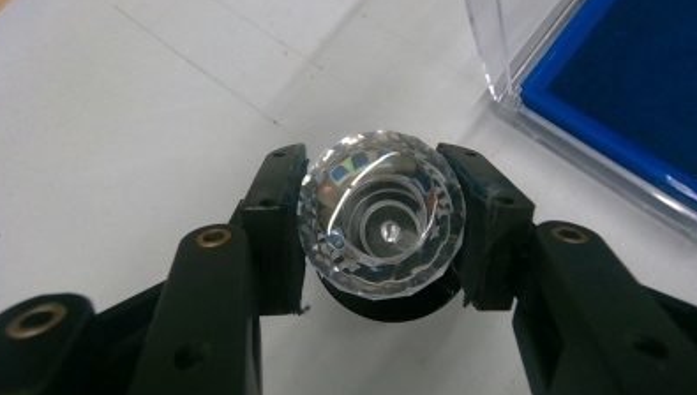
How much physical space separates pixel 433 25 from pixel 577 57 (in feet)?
0.188

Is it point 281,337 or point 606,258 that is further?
point 281,337

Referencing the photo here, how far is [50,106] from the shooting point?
17.5 cm

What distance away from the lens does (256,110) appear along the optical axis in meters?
0.162

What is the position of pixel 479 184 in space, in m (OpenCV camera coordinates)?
(0.030, -0.003, 0.089)

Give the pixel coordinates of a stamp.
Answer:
(380, 221)

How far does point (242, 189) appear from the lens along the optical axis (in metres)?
0.155

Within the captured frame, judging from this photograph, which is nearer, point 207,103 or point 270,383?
point 270,383

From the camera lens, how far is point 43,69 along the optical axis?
7.09 inches

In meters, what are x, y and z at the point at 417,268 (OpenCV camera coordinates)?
(0.016, 0.017, 0.089)

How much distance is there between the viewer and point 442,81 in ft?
0.506

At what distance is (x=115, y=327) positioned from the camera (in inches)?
2.71

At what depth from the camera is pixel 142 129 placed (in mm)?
166

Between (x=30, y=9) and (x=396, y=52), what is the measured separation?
18.1 centimetres

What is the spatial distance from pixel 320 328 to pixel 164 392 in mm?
96

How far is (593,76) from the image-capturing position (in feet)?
0.431

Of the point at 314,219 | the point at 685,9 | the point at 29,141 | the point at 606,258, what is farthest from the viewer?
the point at 29,141

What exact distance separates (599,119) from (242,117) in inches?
5.26
